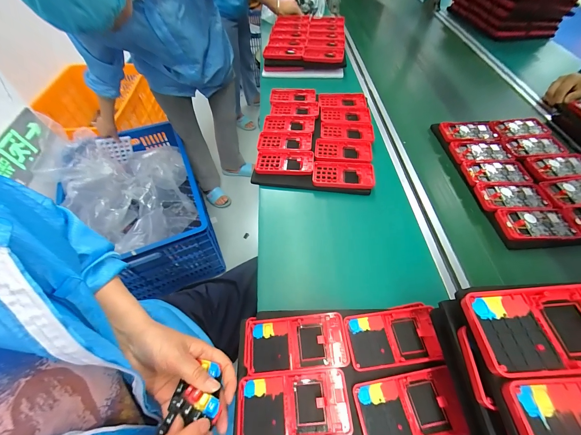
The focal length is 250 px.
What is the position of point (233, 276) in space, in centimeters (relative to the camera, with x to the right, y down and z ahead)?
(-14.0, 14.6, 61.2)

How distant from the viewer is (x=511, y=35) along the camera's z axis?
1.114 m

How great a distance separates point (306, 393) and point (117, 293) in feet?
0.913

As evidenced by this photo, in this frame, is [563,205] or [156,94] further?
[156,94]

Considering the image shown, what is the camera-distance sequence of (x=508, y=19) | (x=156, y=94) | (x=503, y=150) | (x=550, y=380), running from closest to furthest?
(x=550, y=380) < (x=503, y=150) < (x=156, y=94) < (x=508, y=19)

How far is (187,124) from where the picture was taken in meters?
1.166

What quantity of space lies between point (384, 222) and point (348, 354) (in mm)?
312

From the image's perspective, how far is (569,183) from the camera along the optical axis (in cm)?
52.1

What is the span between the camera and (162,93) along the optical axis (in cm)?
106.2

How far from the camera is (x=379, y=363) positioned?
0.975 ft

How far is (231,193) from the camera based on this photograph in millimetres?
1525

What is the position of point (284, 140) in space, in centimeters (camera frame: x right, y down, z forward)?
(-1.4, -18.7, 60.2)

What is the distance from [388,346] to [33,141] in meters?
1.388

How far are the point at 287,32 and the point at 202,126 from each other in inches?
23.34

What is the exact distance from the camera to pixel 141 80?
149.5 cm

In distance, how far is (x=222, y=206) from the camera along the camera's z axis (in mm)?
1433

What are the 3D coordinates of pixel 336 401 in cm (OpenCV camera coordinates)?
(5.2, 20.8, 28.3)

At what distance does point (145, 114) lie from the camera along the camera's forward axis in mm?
1685

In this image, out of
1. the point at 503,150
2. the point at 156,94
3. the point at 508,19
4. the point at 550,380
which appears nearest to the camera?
the point at 550,380

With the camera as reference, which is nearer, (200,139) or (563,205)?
(563,205)

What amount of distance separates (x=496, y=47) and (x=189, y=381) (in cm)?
175.6

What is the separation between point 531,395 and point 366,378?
0.510ft

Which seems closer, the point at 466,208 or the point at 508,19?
the point at 466,208
